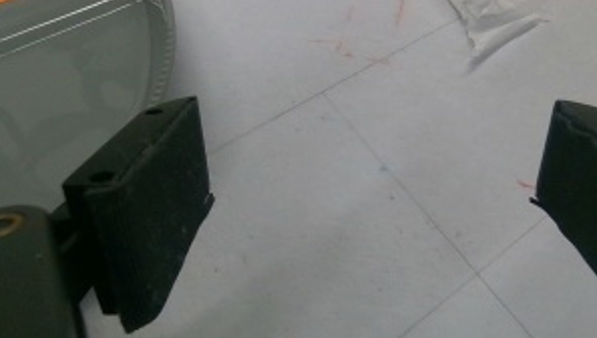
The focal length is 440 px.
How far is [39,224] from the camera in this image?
0.238 ft

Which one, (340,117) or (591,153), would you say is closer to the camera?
(591,153)

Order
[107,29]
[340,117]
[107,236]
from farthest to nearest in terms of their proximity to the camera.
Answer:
1. [107,29]
2. [340,117]
3. [107,236]

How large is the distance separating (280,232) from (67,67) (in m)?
0.117

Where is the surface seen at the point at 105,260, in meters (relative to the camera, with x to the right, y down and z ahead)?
(-0.031, 0.015, 0.075)

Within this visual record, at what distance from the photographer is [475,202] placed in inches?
6.07

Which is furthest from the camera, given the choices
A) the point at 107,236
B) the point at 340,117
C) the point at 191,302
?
the point at 340,117

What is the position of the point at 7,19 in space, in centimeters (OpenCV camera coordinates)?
(-12.6, -6.6, 20.4)

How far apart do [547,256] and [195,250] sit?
0.121 metres

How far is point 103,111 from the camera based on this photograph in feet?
0.593

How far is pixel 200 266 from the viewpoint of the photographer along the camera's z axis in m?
0.149

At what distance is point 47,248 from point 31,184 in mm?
116

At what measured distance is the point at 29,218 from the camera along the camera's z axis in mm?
74

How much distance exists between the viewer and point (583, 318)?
13.3 cm

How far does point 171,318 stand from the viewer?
0.142 m

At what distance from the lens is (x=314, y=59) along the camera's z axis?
0.623 ft

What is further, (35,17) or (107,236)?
(35,17)

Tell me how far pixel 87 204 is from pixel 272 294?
0.083 meters

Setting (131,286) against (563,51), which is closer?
(131,286)

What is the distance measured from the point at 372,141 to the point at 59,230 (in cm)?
11.7

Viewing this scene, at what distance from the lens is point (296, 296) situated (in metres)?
0.143

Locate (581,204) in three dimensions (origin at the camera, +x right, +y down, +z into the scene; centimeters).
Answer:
(5.6, 0.7, 8.1)

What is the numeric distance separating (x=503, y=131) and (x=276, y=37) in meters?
0.106
